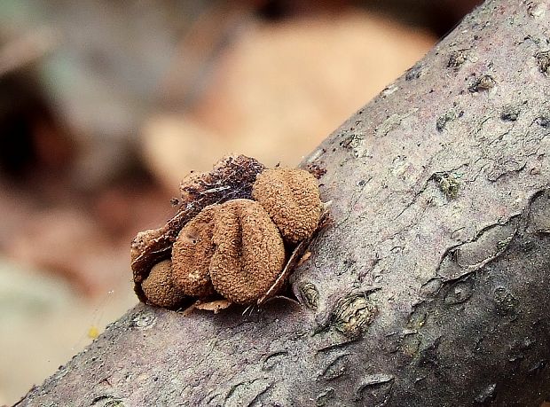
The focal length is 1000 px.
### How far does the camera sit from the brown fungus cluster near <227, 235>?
0.094 meters.

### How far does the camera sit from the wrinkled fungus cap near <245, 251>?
0.094 meters.

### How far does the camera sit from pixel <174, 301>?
0.100 meters.

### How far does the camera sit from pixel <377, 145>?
0.100 meters.

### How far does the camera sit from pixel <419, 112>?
0.100 meters.

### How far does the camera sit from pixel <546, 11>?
0.099 meters.

